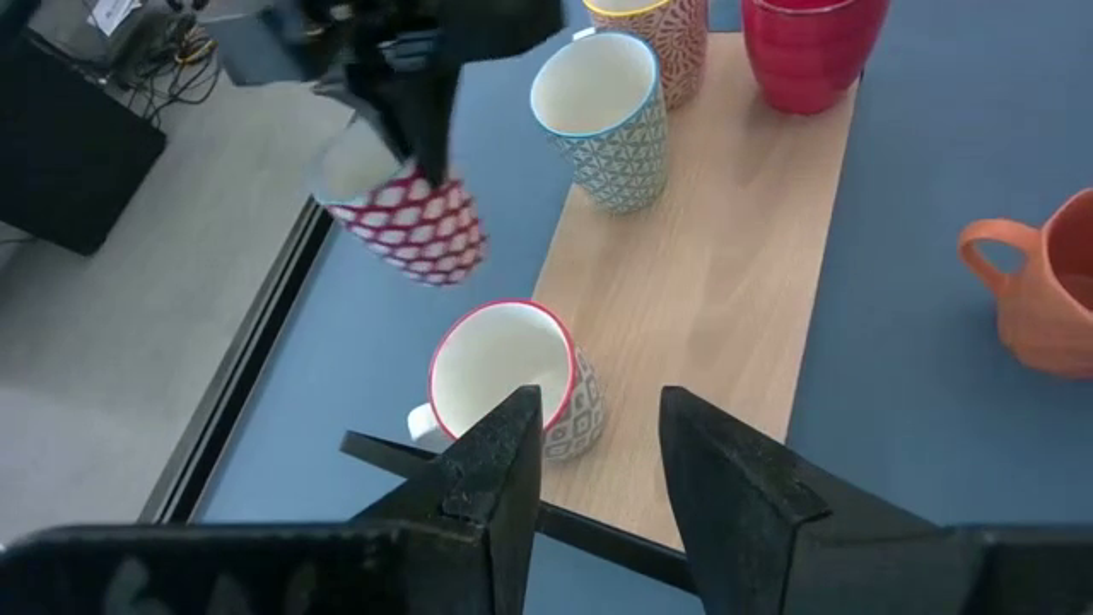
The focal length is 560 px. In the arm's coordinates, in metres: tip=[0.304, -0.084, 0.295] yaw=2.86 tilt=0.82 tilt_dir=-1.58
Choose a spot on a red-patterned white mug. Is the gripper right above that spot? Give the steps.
Red-patterned white mug: at (419, 222)
Spot straight below the gripper: (693, 519)
Gap right in the image: about -0.139 m
Gap up in the image: about 0.166 m
Image right, in the arm's axes = (cos(yaw), sin(yaw)) = (cos(2.86), sin(2.86)) = (-0.961, 0.278)
Image up, in the arm's axes = (-sin(yaw), cos(yaw)) = (-0.278, -0.961)
Move = gap right * image right + gap up * image up = -0.139 * (-0.961, 0.278) + 0.166 * (-0.278, -0.961) = (0.087, -0.198) m
Goal = tip + move = (0.304, -0.084) + (0.087, -0.198) = (0.391, -0.282) m
Length of the move = sqrt(0.087^2 + (-0.198)^2) = 0.216 m
Lined up (within 0.02 m)? 0.216 >= 0.02, so no
